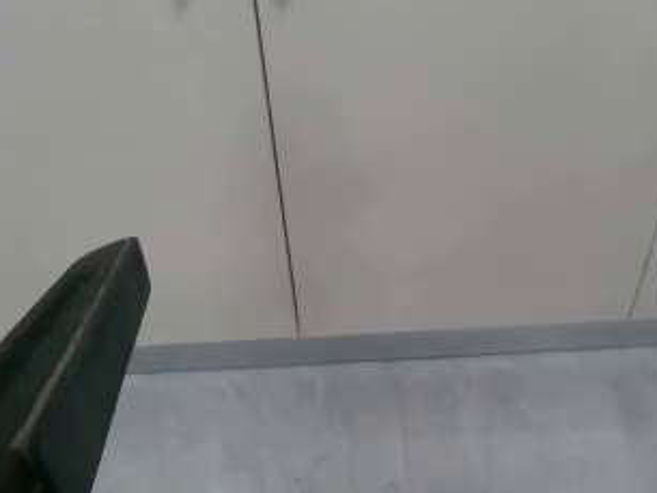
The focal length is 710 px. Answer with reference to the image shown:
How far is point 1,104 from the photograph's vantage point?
0.668 meters

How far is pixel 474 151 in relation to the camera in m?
0.711

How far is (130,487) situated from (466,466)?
42.3 centimetres

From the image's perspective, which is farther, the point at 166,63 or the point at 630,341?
the point at 630,341

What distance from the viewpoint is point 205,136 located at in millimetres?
696

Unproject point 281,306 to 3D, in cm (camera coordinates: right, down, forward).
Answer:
(-5.7, 7.5, 85.1)

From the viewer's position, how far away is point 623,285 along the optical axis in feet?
2.749

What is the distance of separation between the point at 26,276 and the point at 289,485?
398 mm

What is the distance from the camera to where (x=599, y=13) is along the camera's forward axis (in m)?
0.620

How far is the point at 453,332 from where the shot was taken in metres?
0.955

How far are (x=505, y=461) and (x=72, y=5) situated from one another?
0.694 meters

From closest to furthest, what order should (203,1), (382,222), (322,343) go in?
(203,1)
(382,222)
(322,343)

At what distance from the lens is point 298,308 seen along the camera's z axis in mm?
855

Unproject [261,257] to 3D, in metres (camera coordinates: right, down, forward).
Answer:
(-0.075, 0.014, 0.798)

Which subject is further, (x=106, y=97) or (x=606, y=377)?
(x=606, y=377)

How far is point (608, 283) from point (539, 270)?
0.306 ft

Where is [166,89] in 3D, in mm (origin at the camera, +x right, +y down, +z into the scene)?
(-149, -144, 662)

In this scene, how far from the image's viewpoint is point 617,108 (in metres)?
0.681

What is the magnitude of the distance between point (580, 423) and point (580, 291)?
18.3 centimetres

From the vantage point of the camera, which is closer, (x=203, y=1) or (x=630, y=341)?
(x=203, y=1)

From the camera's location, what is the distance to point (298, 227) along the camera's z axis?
77.2cm

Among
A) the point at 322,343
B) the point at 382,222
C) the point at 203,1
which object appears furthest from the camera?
the point at 322,343

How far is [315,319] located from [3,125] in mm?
404
